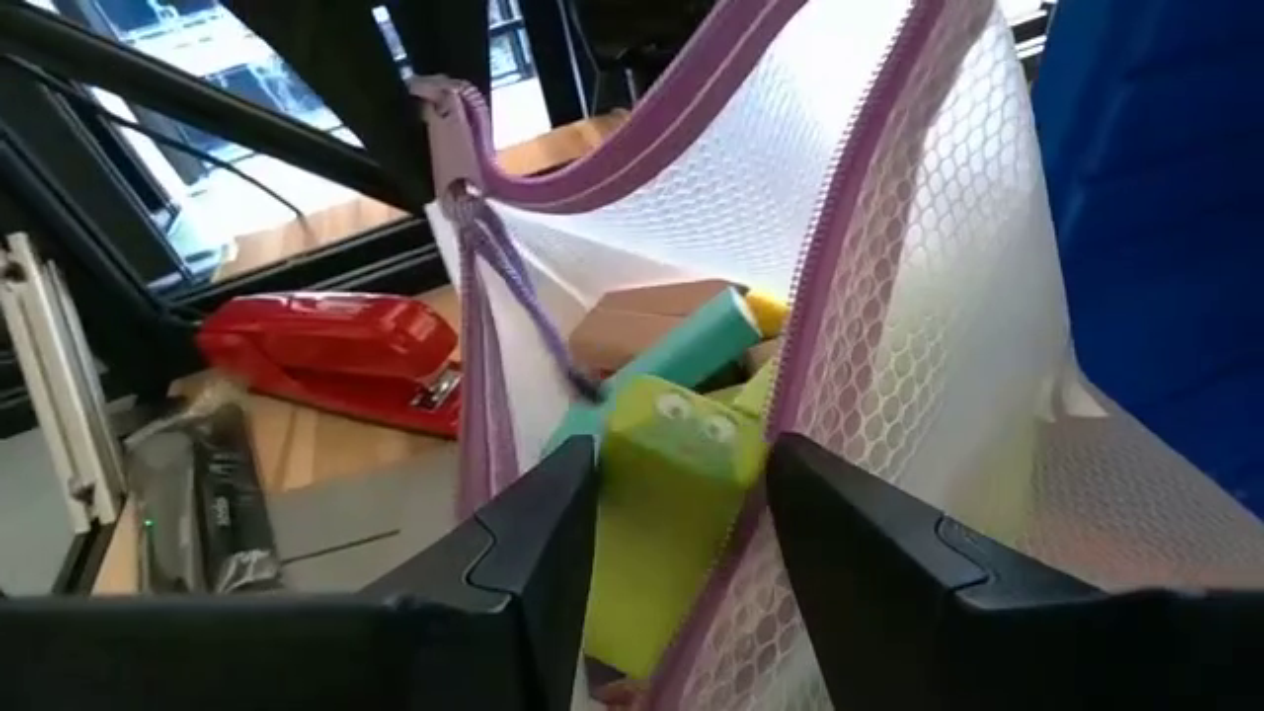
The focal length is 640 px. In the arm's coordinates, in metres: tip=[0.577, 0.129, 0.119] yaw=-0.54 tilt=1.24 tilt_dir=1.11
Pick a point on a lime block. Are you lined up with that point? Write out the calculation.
Lime block: at (662, 496)
Going straight down, the gripper lands at: (693, 464)
Offset right in the picture ≈ -0.005 m
Offset up in the picture ≈ -0.007 m
Picture right, in the arm's axes = (cos(yaw), sin(yaw)) = (cos(-0.54), sin(-0.54)) = (0.858, -0.514)
Picture up, in the arm's axes = (-sin(yaw), cos(yaw)) = (0.514, 0.858)
Move = offset right * picture right + offset up * picture up = -0.005 * (0.858, -0.514) + (-0.007) * (0.514, 0.858) = (-0.008, -0.003) m
Target = tip + move = (0.577, 0.129) + (-0.008, -0.003) = (0.569, 0.126) m
Length of the move = sqrt((-0.008)^2 + (-0.003)^2) = 0.009 m
Lined up (within 0.02 m)? 0.009 < 0.02, so yes
